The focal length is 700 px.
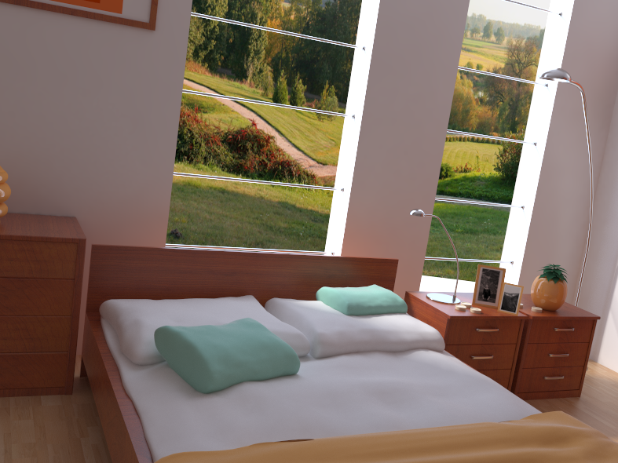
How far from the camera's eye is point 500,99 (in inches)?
224

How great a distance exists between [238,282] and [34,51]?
1245 mm

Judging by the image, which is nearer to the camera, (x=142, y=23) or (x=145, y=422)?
(x=145, y=422)

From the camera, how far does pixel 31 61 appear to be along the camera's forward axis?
2.80 meters

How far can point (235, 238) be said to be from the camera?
553 cm

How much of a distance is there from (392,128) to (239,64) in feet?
6.93

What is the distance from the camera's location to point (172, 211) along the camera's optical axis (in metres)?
5.29

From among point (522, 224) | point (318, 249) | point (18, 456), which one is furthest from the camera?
point (318, 249)

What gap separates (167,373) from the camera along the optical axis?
2244 mm

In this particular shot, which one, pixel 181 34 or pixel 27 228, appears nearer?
pixel 27 228

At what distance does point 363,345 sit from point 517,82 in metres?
3.72

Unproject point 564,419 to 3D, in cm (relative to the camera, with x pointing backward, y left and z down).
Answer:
(-227, -84, 62)

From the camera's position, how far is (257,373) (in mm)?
2273

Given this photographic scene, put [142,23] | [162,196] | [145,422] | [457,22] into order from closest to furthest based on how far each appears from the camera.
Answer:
[145,422], [142,23], [162,196], [457,22]

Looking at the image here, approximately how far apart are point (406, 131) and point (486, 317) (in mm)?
1046

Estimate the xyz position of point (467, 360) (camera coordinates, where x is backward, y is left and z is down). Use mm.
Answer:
(-3116, -716, 583)

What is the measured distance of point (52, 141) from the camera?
9.49 feet

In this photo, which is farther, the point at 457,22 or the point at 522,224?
the point at 522,224

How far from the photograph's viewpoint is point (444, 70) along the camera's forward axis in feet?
11.6

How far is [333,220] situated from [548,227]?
1.35m

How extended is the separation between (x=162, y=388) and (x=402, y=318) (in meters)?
1.17

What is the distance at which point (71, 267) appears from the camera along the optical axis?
2632 mm

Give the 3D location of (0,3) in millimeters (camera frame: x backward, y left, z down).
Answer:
(-2714, 1181, -874)
